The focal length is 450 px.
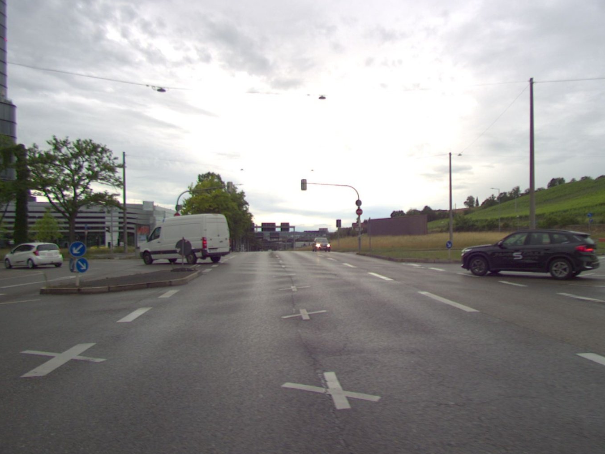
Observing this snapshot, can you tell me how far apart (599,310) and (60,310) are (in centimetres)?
1078

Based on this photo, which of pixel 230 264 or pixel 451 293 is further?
pixel 230 264

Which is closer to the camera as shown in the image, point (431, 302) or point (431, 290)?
point (431, 302)

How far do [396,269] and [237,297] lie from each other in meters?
10.5

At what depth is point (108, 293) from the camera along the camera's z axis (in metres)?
12.3

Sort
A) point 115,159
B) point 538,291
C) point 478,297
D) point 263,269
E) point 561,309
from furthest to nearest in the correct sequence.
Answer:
point 115,159, point 263,269, point 538,291, point 478,297, point 561,309

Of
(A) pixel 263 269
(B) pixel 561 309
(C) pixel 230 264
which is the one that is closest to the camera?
(B) pixel 561 309

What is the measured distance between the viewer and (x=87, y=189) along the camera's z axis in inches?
2097

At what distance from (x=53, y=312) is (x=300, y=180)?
1236 inches

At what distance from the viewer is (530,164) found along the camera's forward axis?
29.5 meters

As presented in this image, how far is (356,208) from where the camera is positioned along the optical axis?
125 ft

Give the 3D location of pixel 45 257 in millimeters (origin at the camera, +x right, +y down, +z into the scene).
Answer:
(-14451, 1676, 26492)

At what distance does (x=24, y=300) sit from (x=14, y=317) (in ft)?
10.3

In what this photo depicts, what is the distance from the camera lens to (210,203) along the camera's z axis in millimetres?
65325

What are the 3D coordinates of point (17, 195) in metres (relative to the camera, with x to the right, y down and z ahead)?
(-29.74, -3.18, 49.41)

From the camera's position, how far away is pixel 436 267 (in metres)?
20.2

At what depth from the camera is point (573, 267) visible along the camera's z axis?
44.0 feet

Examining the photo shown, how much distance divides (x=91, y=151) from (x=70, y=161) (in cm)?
211

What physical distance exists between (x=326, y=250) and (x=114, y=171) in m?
23.7

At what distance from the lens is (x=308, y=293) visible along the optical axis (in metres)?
10.7

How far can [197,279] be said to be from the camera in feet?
50.8

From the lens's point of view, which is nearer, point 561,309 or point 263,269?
point 561,309

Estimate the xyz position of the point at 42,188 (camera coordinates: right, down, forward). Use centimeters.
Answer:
(-2507, -358, 4540)
